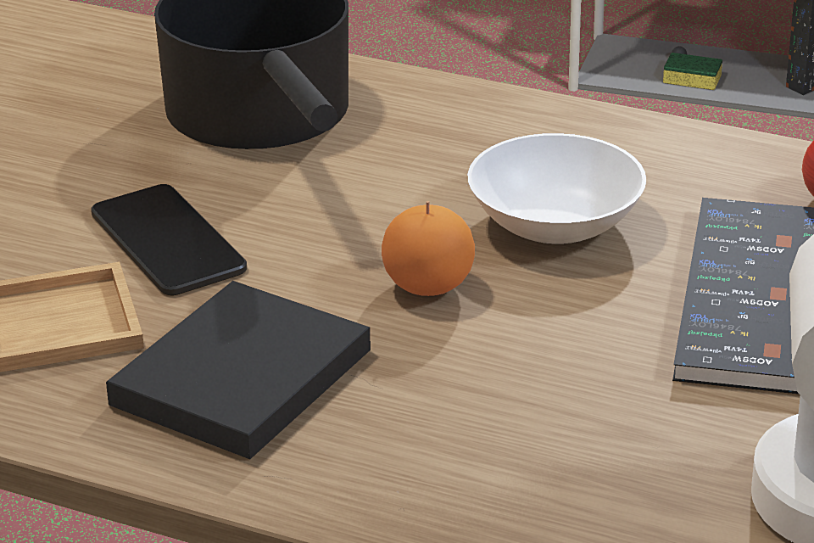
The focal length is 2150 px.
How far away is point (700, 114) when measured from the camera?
3434 mm

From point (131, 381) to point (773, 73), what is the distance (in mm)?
2182

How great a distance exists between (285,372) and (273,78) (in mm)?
338

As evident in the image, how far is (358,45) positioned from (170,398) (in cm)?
219.1

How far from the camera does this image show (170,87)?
187.7 centimetres

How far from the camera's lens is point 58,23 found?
81.84 inches

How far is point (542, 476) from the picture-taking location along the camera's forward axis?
147.3cm

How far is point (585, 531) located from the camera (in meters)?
1.423

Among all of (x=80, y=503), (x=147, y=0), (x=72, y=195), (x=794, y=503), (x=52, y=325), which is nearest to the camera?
(x=794, y=503)

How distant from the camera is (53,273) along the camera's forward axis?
167.6 cm

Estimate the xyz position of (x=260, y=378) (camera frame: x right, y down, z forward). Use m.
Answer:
(-0.105, 0.077, 1.536)

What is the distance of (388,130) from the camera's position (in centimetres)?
189.0

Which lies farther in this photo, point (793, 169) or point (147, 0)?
point (147, 0)

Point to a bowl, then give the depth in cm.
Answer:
(556,186), 178.7 cm

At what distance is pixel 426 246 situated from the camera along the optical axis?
63.89 inches

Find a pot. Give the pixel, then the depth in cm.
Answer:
(253, 80), 182.7 cm

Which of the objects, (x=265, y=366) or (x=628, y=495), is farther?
(x=265, y=366)

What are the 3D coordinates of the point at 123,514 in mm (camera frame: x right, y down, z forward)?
(-195, 167, 1475)

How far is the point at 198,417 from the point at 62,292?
0.227 metres
